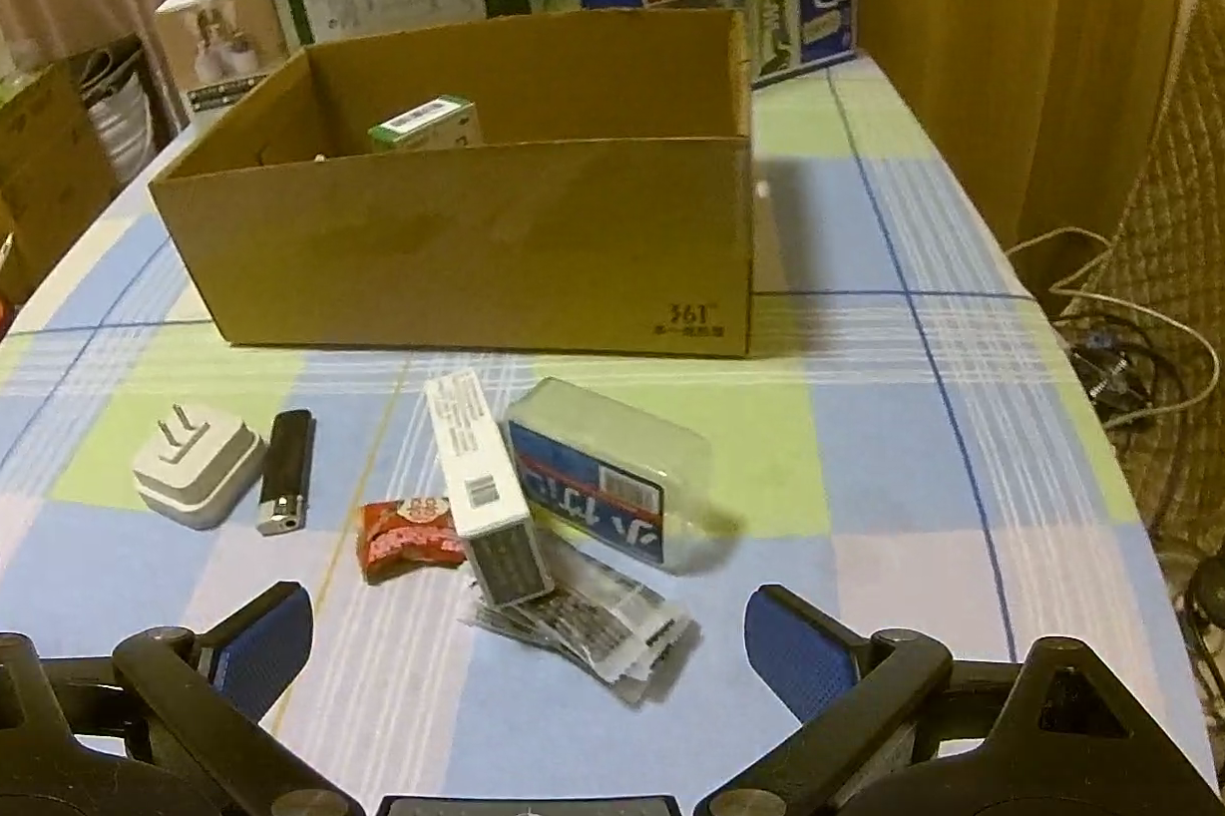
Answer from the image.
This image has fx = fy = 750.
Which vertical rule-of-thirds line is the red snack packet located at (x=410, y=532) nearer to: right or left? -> left
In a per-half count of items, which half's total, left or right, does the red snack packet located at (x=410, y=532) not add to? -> right
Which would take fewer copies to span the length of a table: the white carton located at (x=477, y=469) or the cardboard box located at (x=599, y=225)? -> the cardboard box
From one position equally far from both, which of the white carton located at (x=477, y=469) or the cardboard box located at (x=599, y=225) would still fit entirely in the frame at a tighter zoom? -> the white carton
